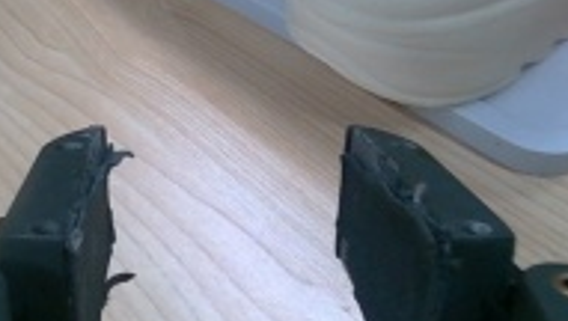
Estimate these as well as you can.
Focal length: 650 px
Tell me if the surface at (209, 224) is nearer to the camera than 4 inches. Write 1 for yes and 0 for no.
0
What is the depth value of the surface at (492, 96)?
9.2 inches.
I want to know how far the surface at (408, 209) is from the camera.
3.3 inches.
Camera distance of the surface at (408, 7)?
7.8 inches.
